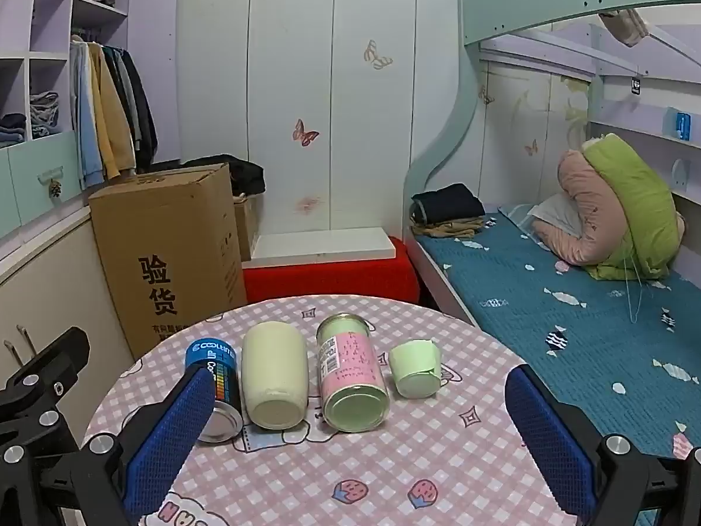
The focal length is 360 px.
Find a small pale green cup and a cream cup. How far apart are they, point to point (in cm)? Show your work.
Small pale green cup: pixel (415, 366), depth ≈ 37.6 cm
Cream cup: pixel (274, 375), depth ≈ 34.1 cm
Difference across the image ≈ 14.5 cm
Depth difference = 37.6 − 34.1 = 3.5 cm
Distance = √(difference across the image² + depth difference²) = √(14.5² + 3.5²) = 14.9 cm
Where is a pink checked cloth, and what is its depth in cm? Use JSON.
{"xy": [361, 522], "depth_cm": 25.6}
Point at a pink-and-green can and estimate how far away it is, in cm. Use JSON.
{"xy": [352, 380], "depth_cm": 33.7}
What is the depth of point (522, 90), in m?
1.641
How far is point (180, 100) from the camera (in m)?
1.449
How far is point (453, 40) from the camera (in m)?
1.508
